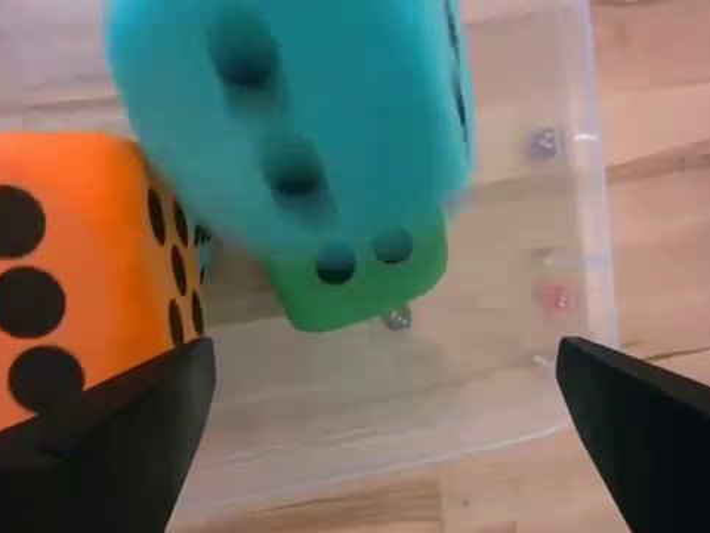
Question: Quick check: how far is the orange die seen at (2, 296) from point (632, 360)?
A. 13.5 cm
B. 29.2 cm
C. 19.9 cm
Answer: A

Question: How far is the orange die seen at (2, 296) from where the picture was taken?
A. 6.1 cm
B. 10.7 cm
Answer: B

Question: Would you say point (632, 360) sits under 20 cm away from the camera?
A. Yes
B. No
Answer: A

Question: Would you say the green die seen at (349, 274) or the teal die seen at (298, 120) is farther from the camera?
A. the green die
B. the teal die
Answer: A

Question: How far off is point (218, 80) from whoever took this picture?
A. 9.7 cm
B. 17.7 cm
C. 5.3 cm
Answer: A

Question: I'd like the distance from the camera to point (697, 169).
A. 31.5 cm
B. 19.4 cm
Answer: A

